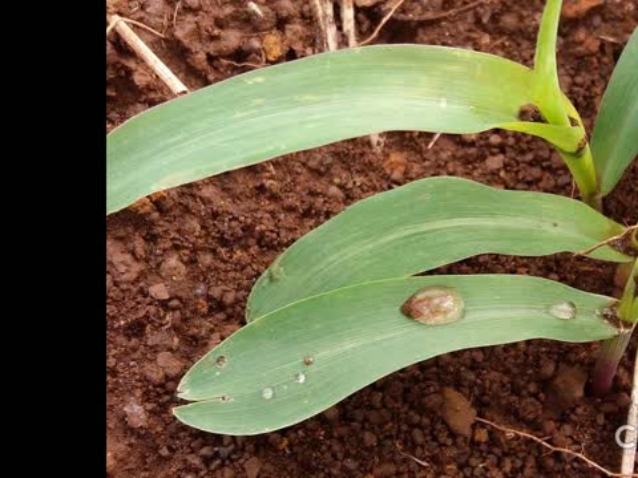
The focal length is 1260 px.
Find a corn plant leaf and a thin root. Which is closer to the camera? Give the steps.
Corn plant leaf: pixel (318, 113), depth ~ 21.2 cm
Thin root: pixel (616, 237), depth ~ 23.7 cm
Comparison: 21.2 < 23.7
Closer: corn plant leaf
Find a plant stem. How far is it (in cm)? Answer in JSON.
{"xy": [608, 363], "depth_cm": 24.6}
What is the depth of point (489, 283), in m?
0.228
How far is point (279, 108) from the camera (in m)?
0.211
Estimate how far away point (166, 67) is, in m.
0.266
